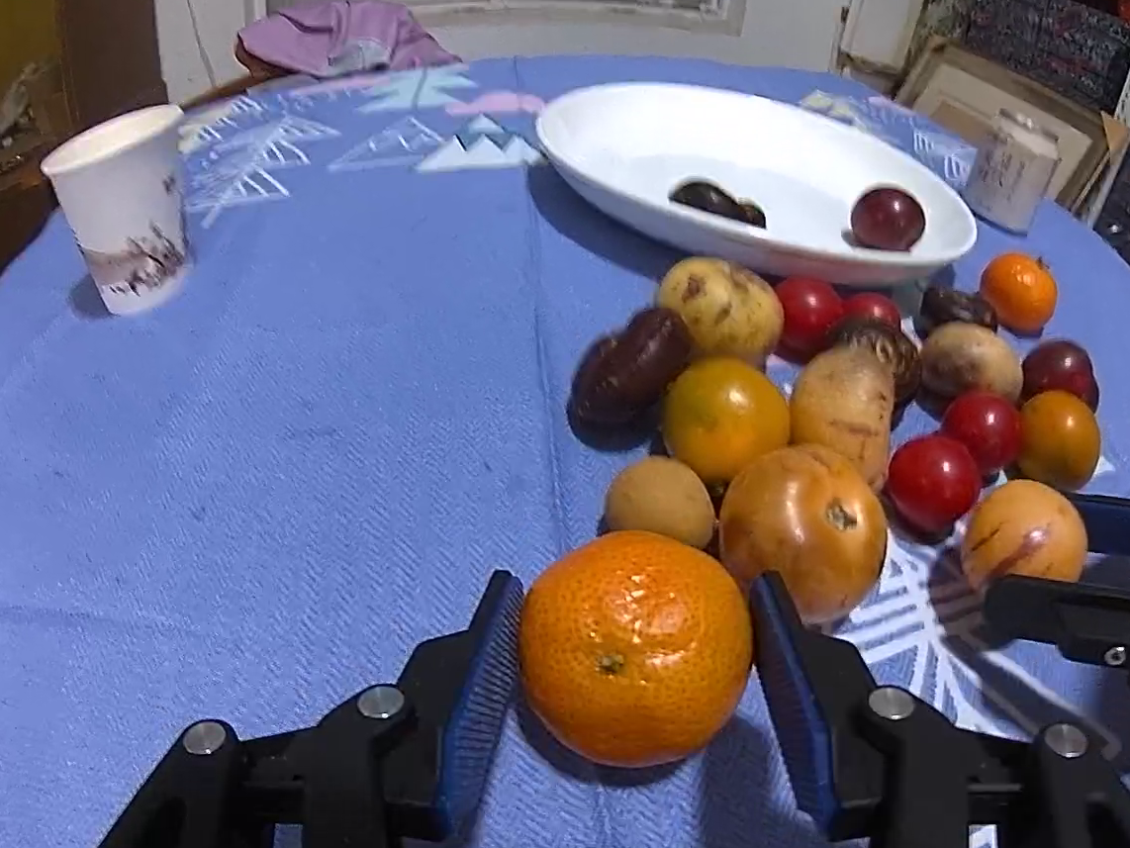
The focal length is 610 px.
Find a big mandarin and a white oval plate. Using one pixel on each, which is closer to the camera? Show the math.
Big mandarin: at (634, 644), depth ≈ 9.9 cm
White oval plate: at (623, 144), depth ≈ 34.8 cm
Compare the depths: 9.9 < 34.8
Closer to the camera: big mandarin
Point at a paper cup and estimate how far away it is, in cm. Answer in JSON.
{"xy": [124, 251], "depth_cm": 18.8}
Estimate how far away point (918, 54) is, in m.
1.27
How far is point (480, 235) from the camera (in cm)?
27.0
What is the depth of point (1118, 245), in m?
0.96
